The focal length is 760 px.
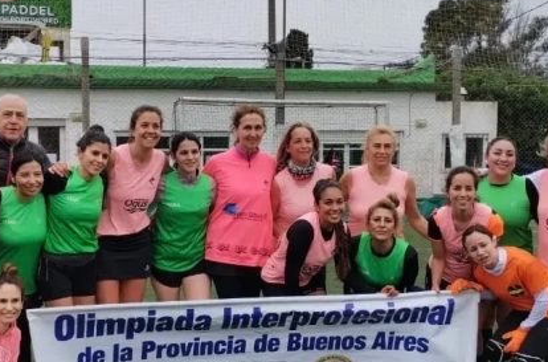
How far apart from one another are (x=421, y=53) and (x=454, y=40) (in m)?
7.49

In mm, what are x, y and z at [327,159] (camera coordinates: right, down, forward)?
(1019, -402, 14855)

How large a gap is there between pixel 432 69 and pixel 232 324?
13962mm

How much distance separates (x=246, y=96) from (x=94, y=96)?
3056 mm

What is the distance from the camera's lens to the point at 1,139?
3481mm

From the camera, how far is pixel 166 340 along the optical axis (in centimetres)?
368

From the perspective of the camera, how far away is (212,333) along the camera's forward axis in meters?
3.75

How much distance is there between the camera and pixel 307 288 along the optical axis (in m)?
4.12

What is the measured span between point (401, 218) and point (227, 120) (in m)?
9.73

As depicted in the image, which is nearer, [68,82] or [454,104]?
[454,104]

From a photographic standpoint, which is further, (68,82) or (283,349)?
(68,82)

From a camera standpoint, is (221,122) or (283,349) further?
(221,122)

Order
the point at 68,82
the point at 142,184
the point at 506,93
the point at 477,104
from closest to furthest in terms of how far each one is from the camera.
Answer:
1. the point at 142,184
2. the point at 68,82
3. the point at 477,104
4. the point at 506,93

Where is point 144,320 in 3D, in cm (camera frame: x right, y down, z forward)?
(-63, 67, 361)

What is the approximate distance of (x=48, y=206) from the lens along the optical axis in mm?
3555

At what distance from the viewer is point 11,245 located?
11.1 ft

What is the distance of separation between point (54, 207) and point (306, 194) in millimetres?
1361

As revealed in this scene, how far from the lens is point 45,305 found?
143 inches

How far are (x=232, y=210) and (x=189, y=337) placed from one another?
2.35 ft

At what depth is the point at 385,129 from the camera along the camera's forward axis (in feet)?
13.6

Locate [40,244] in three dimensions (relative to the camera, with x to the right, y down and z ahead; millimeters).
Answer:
(-1105, 300, 3486)

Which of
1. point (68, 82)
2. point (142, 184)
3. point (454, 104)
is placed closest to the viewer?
point (142, 184)

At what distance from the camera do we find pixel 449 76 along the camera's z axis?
60.8ft
